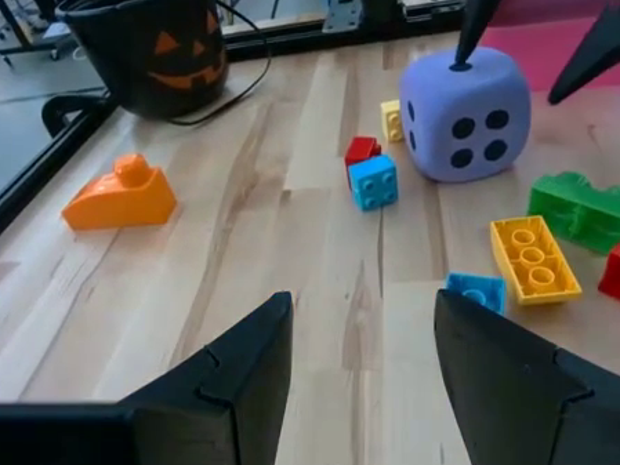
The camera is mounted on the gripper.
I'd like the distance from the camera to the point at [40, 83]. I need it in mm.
3299 mm.
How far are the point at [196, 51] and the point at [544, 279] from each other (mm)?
426 mm.
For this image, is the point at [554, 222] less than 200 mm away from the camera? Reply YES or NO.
NO.
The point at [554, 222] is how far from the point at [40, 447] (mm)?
309 mm.
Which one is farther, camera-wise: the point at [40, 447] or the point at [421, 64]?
The point at [421, 64].
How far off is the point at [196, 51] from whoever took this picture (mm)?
497 mm.
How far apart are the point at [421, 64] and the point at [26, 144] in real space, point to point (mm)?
2842 mm.
